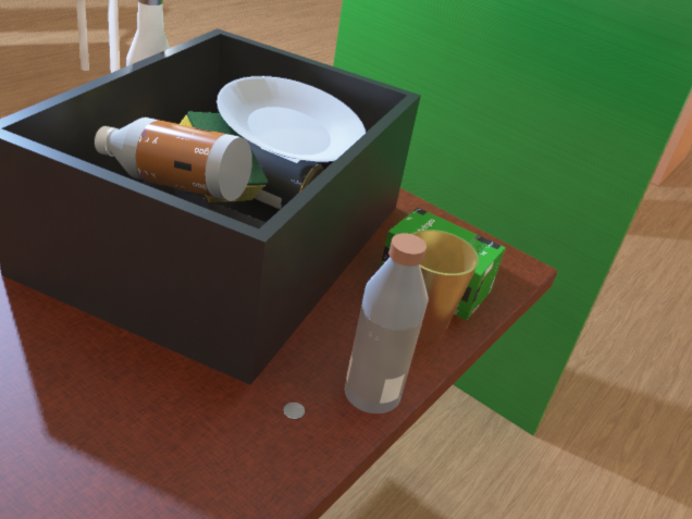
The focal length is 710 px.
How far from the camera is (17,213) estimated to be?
2.310ft

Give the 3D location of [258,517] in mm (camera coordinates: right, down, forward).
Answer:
(-70, 208, 577)

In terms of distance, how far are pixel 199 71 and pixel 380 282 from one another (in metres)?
0.48

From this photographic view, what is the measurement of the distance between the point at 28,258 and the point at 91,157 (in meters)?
0.14

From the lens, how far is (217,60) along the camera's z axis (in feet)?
3.21

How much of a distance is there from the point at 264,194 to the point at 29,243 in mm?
288

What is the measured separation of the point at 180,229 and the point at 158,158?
12.9cm

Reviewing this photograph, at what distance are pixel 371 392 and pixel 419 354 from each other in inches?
4.36

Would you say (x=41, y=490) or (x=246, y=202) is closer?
(x=41, y=490)

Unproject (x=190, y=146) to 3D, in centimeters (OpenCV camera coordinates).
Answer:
(-15.3, -11.2, 71.0)

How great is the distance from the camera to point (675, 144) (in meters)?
2.48

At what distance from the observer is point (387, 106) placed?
2.993 ft

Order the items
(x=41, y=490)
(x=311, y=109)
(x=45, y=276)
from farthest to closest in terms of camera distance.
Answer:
(x=311, y=109) > (x=45, y=276) > (x=41, y=490)

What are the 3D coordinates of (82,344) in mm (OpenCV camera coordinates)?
(-256, 82, 703)

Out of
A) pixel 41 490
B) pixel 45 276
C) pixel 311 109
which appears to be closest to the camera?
pixel 41 490

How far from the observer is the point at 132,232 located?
0.65 meters

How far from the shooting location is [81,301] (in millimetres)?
733

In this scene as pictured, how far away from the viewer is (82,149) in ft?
2.59

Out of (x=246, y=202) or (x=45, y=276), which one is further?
(x=246, y=202)

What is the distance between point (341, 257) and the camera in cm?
82.6

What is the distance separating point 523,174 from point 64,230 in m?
0.84

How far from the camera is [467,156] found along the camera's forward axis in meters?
1.33

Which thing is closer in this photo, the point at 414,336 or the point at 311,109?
the point at 414,336
